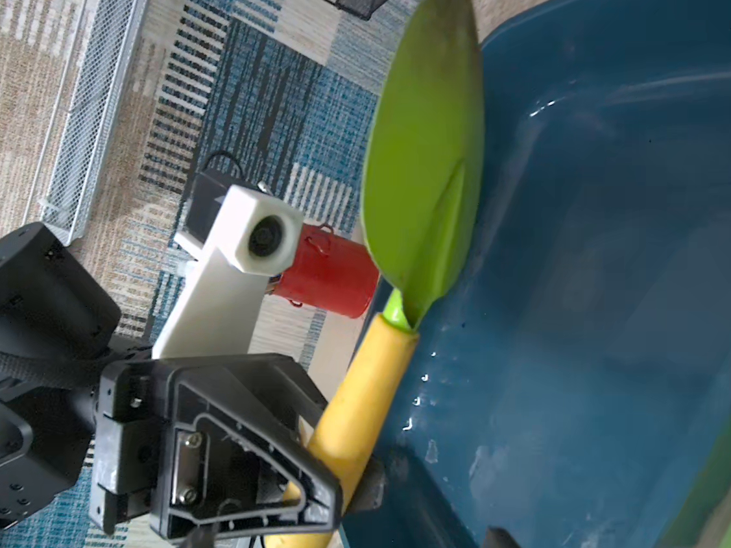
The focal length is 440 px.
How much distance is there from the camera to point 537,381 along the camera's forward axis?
28.4cm

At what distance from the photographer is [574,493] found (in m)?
0.240

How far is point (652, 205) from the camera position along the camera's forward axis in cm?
25.1

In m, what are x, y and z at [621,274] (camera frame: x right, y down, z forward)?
(0.144, 0.001, 0.254)

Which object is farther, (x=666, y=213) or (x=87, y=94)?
(x=87, y=94)

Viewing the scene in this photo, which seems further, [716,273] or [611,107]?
[611,107]

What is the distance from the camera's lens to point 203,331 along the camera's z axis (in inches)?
8.18

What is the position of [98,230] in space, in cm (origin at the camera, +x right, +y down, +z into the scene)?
(-38.4, -5.7, 61.5)

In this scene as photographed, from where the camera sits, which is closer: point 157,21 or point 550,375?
point 550,375

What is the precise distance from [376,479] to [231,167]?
57.9 cm

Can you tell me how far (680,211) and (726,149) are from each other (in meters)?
0.032

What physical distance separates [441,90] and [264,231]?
10.0 cm

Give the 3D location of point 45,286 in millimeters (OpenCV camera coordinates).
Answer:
(-157, 6, 208)

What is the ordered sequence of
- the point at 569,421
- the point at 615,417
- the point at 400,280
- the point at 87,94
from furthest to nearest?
the point at 87,94 > the point at 569,421 > the point at 615,417 > the point at 400,280

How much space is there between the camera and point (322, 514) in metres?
0.152

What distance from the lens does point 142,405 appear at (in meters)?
0.184

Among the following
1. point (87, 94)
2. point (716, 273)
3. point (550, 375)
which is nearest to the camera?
point (716, 273)

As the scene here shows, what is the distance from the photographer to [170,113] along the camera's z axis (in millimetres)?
625

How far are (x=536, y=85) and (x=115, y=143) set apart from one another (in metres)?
0.552

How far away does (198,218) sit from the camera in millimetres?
207

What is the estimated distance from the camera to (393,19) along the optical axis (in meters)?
0.715

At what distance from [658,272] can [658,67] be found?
109mm

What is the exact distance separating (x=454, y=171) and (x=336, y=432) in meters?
0.098
